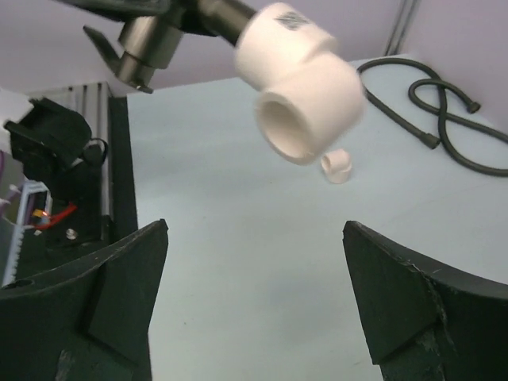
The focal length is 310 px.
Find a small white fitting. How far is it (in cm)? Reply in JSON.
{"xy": [336, 163], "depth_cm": 47.3}
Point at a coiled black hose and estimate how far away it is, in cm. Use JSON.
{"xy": [441, 85], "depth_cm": 67.2}
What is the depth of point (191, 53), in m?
0.672
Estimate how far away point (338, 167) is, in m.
0.477
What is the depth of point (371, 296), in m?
0.113
